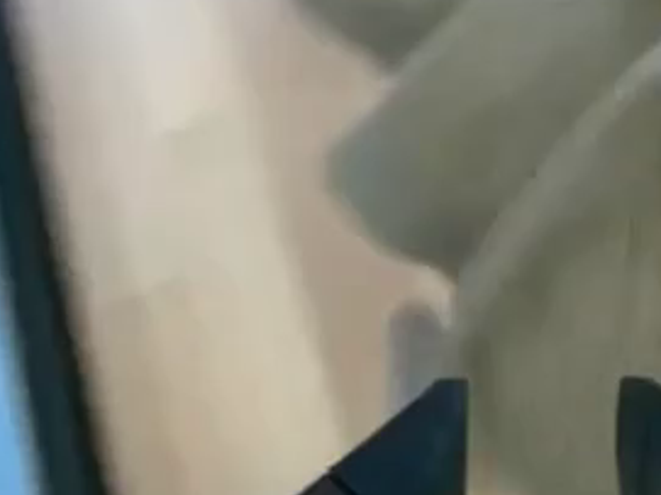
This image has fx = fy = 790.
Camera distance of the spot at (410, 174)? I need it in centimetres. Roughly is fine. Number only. 16
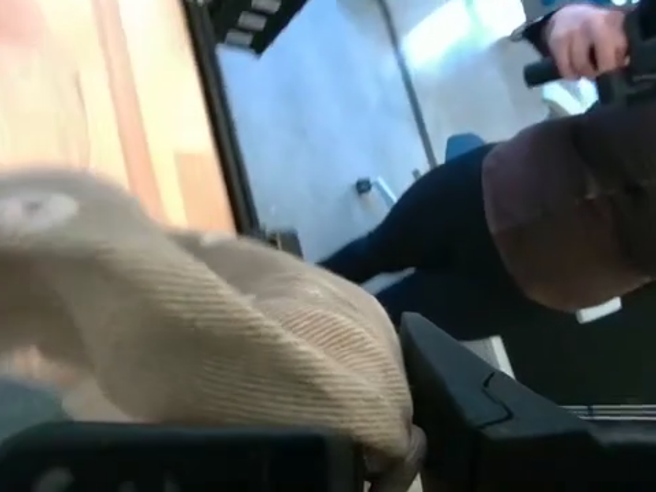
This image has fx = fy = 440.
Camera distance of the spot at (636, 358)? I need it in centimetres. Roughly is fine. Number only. 159
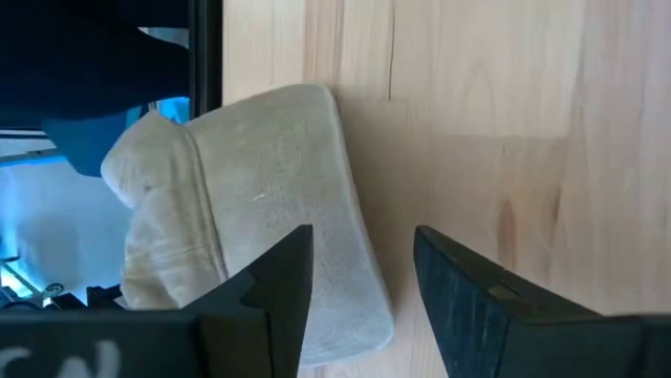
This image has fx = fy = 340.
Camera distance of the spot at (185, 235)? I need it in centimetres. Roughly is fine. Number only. 16
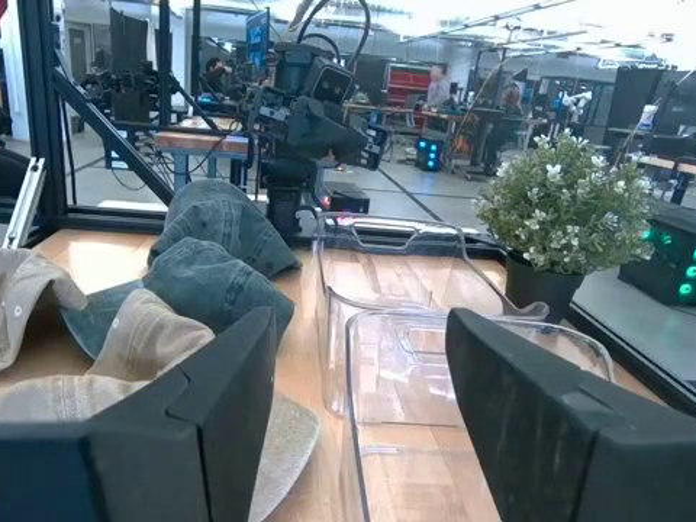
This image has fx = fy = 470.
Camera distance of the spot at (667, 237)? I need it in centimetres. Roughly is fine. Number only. 332
